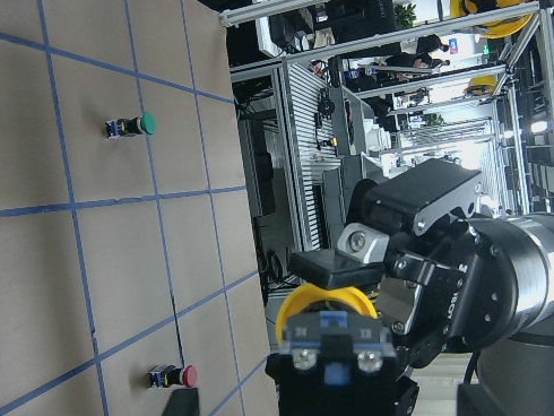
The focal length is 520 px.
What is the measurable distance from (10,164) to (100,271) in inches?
8.87

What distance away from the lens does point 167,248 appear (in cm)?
105.0

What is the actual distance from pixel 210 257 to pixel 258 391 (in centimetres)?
41.7

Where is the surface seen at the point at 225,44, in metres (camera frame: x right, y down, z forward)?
(-0.142, -0.452, 1.463)

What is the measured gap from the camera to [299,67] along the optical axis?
7.122 feet

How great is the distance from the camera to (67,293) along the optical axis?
774 millimetres

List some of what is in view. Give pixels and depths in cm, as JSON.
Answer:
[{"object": "button", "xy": [330, 379], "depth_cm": 21.0}]

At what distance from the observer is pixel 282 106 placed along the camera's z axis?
2009 mm

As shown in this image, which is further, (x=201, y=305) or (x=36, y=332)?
(x=201, y=305)

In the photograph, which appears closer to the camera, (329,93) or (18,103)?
(18,103)

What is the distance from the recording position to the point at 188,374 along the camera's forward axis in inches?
36.16

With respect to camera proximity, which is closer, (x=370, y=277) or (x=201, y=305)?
(x=370, y=277)

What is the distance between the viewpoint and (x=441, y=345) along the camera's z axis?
0.27 metres

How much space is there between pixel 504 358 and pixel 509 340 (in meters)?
0.01

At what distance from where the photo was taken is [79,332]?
0.79 m

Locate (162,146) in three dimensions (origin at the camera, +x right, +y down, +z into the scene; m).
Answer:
(-0.235, -0.126, 1.080)

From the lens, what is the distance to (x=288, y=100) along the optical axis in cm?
200.8

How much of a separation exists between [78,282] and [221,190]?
0.57 meters
